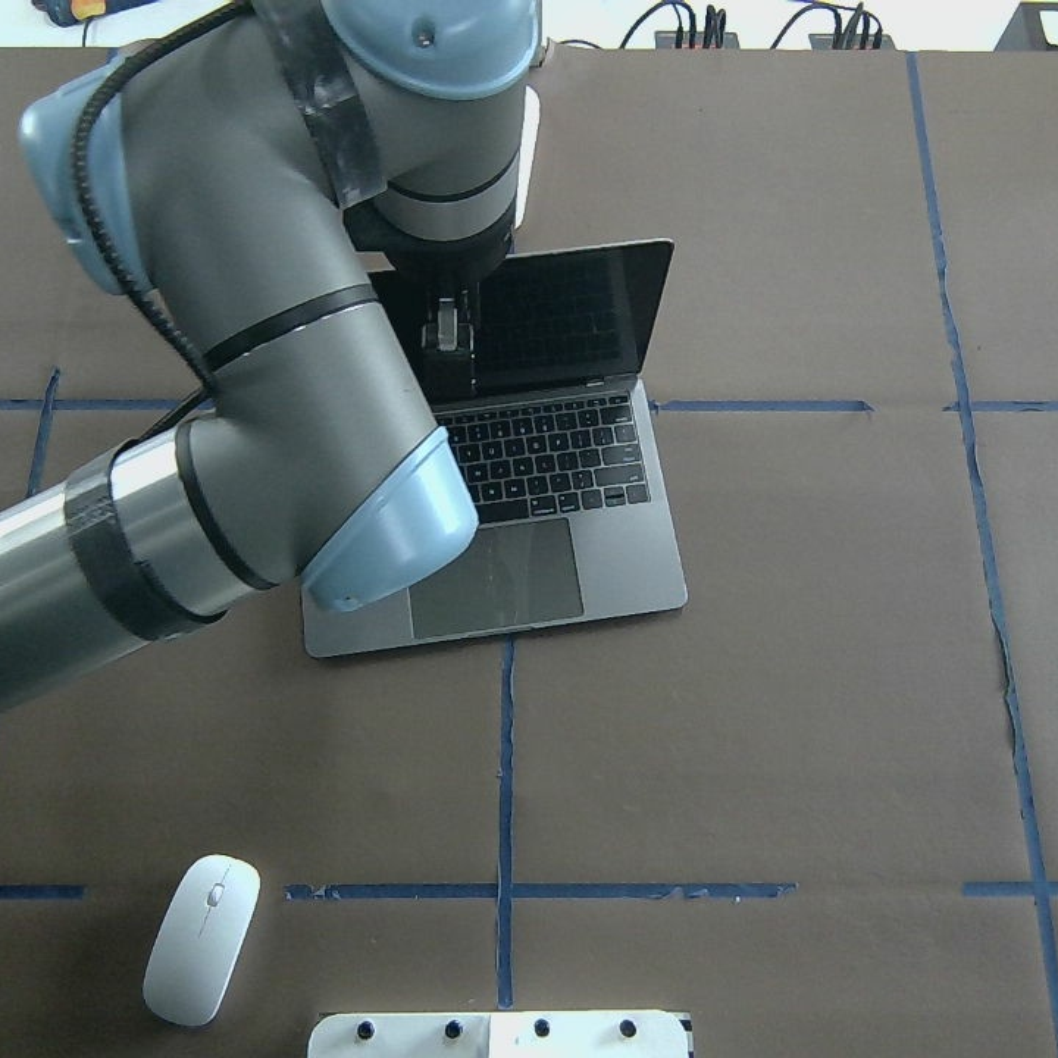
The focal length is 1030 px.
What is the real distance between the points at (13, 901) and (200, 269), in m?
0.59
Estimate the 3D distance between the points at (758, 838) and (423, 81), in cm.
60.0
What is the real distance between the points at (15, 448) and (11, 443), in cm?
0.8
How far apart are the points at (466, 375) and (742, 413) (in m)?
0.24
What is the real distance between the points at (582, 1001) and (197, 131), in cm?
62.3
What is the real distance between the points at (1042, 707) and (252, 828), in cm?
61.7
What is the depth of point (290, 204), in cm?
37.3
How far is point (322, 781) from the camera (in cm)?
78.5
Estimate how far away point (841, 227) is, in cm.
97.3
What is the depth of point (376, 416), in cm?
38.1
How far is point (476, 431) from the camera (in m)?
0.88
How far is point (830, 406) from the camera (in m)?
0.90
